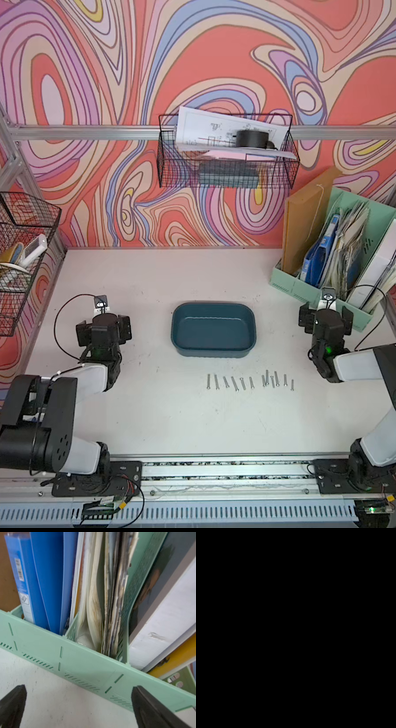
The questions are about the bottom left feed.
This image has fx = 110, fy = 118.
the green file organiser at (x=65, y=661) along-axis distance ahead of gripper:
5.9cm
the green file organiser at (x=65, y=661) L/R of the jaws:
Left
